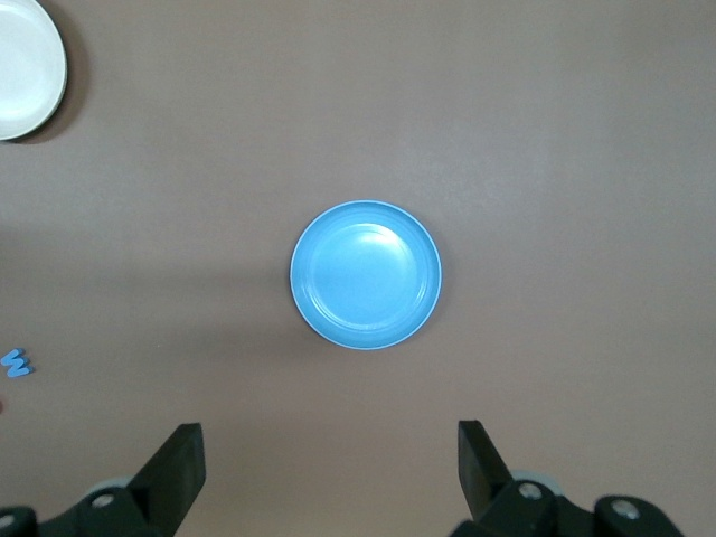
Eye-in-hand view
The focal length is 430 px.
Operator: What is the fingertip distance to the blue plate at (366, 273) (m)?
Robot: Close to 0.425 metres.
